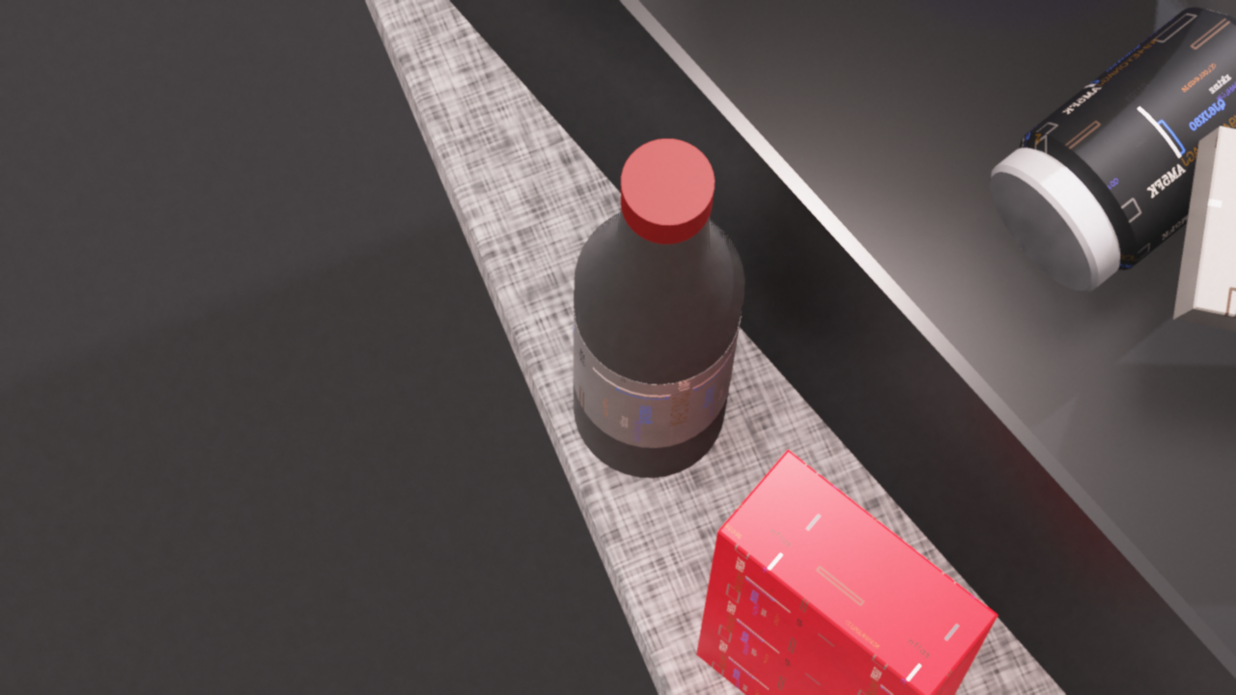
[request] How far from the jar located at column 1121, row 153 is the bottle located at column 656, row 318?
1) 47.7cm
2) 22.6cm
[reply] 2
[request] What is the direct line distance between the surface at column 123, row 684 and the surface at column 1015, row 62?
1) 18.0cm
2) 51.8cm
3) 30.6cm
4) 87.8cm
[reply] 4
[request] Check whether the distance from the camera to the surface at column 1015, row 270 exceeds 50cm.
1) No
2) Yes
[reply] 2
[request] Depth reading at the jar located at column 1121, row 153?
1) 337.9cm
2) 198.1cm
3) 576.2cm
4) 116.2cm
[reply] 4
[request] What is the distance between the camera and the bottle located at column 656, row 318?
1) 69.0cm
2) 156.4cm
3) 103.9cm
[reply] 3
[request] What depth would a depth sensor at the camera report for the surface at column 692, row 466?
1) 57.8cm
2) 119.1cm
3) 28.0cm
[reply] 2
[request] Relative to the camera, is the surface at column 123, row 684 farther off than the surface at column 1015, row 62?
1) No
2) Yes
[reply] 2
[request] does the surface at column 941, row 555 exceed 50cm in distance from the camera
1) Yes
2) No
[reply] 1
